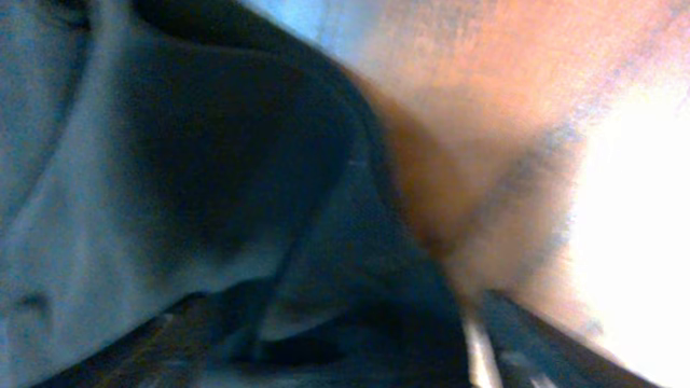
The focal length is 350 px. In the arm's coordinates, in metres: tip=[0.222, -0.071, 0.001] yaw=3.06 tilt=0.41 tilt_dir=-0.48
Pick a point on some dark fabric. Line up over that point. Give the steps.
Dark fabric: at (195, 177)
Going straight down, the gripper lands at: (347, 310)
Offset right in the image ≈ -0.057 m
Offset up in the image ≈ 0.032 m
Image right, in the arm's axes = (cos(yaw), sin(yaw)) = (cos(3.06), sin(3.06)) = (-0.997, 0.082)
Image up, in the arm's axes = (-sin(yaw), cos(yaw)) = (-0.082, -0.997)
Move = offset right * image right + offset up * image up = -0.057 * (-0.997, 0.082) + 0.032 * (-0.082, -0.997) = (0.054, -0.037) m
Target = tip + move = (0.222, -0.071) + (0.054, -0.037) = (0.276, -0.108) m
Length of the move = sqrt(0.054^2 + (-0.037)^2) = 0.065 m
Already lined up (within 0.02 m)? 0.065 >= 0.02, so no
